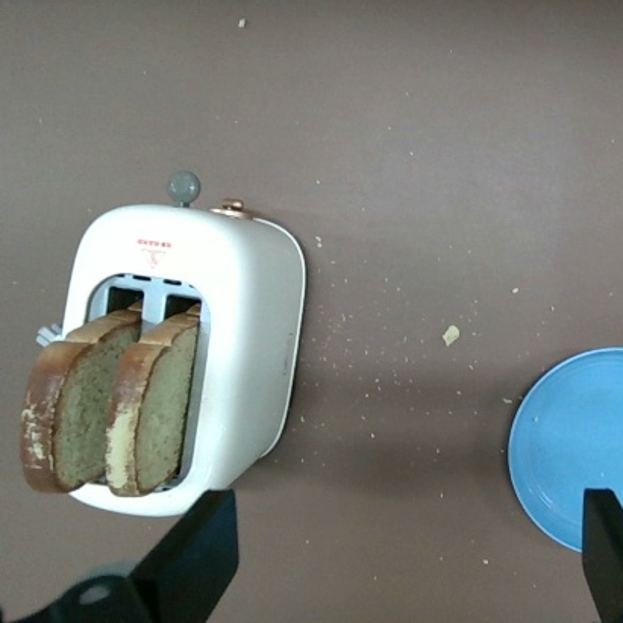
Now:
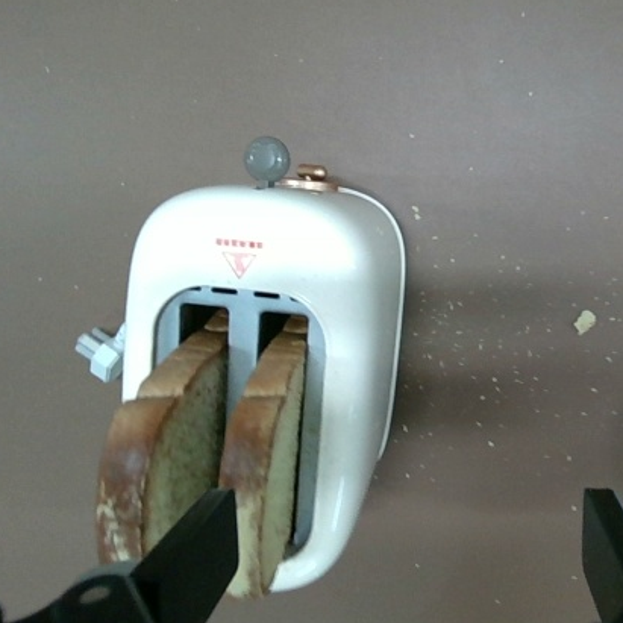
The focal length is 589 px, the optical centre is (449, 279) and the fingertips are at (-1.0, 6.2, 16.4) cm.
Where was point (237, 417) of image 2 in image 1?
[128, 353]
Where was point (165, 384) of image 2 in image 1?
[85, 335]
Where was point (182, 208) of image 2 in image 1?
[115, 217]
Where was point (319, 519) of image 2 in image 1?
[197, 455]
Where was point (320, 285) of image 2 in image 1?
[211, 276]
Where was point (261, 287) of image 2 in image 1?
[168, 276]
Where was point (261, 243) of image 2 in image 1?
[170, 243]
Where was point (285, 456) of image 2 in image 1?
[171, 398]
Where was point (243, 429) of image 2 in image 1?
[131, 361]
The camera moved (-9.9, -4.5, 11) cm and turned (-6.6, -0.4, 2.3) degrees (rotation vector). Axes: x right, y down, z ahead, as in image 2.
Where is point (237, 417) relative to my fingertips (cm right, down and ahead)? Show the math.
In image 1: (128, 353)
Lens distortion: small
With the camera's turn undone = (128, 353) rotated by (6.6, 0.4, -2.3) degrees = (138, 297)
Parallax in y = 297 − 417 = -120 px
Pixels from centre = 297 − 279 = 18 px
Depth = (focal length × move down − pixels from centre × move ahead) / parallax = (589 × (-4.5) − 18 × 11) / (-120) = (-2650.5 − 198) / (-120) = -2848.5 / (-120) = 23.7 cm
Right of the camera = (x − centre x) × depth / focal length = (237 − 449) × 23.7 / 589 = -8.5 cm
Down from the camera = (y − centre y) × depth / focal length = (417 − 279) × 23.7 / 589 = 5.6 cm
From the fingertips = (right, down, depth) − fingertips = (-8.5, 5.6, 23.7) − (-1.0, 6.2, 16.4) = (-7.5, -0.6, 7.3) cm
Is that point where the fingertips would close? no
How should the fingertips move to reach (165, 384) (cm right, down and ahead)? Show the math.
In image 1: (85, 335)
Lens distortion: small
With the camera's turn undone = (85, 335) rotated by (6.6, 0.4, -2.3) degrees = (94, 281)
Parallax in y = 281 − 384 = -103 px
Pixels from centre = 281 − 279 = 2 px
Depth = (focal length × move down − pixels from centre × move ahead) / parallax = (589 × (-4.5) − 2 × 11) / (-103) = (-2650.5 − 22) / (-103) = -2672.5 / (-103) = 25.9 cm
Right of the camera = (x − centre x) × depth / focal length = (165 − 449) × 25.9 / 589 = -12.5 cm
Down from the camera = (y − centre y) × depth / focal length = (384 − 279) × 25.9 / 589 = 4.6 cm
From the fingertips = (right, down, depth) − fingertips = (-12.5, 4.6, 25.9) − (-1.0, 6.2, 16.4) = (-11.5, -1.6, 9.5) cm
Is that point where the fingertips would close? no
